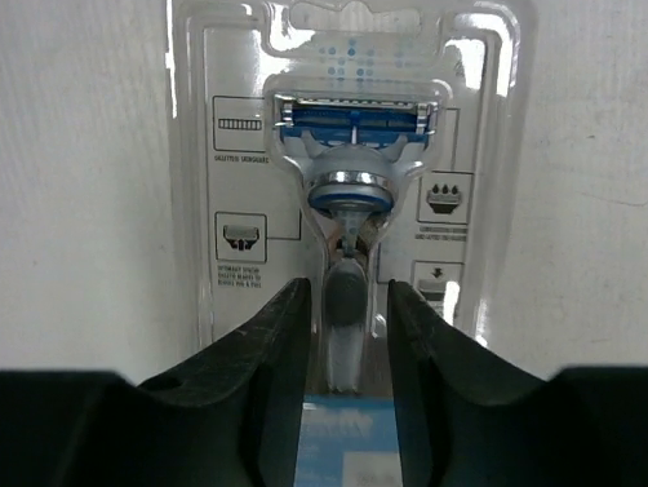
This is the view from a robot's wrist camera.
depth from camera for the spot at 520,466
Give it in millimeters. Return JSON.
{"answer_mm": 39}
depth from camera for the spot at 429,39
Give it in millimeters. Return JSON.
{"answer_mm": 197}
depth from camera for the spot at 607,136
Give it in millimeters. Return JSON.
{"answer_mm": 211}
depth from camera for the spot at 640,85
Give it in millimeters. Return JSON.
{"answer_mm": 205}
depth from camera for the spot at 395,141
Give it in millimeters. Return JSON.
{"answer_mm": 181}
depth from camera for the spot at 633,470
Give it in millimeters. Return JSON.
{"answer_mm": 29}
